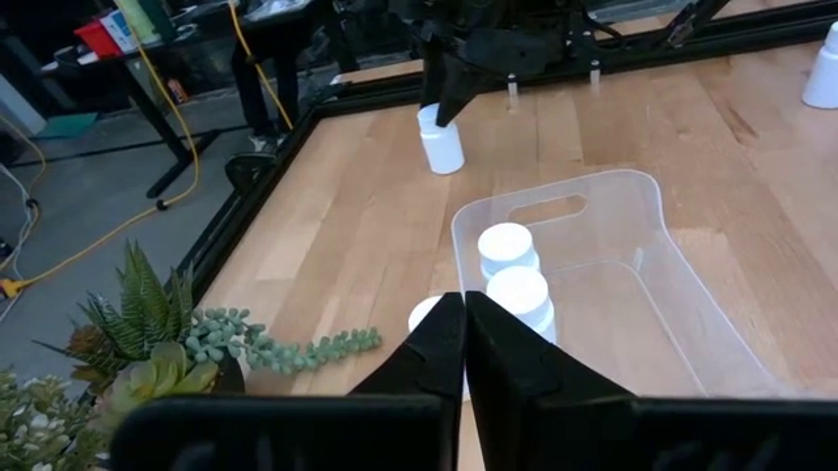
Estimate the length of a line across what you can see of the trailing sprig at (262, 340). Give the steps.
True span ~ 11.5 cm
Edges: (190, 331), (351, 353)
Span in the image = sqrt((351 - 190)**2 + (353 - 331)**2) = 162 px
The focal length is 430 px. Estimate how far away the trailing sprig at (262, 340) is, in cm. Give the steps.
Distance = focal length * true span / span in the image = 430 * 11.5 / 162 = 30.5 cm
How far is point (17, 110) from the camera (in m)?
3.569
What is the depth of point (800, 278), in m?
0.290
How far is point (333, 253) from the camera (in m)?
0.433
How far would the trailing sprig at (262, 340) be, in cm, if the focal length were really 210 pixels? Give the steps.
Distance = focal length * true span / span in the image = 210 * 11.5 / 162 = 14.9 cm
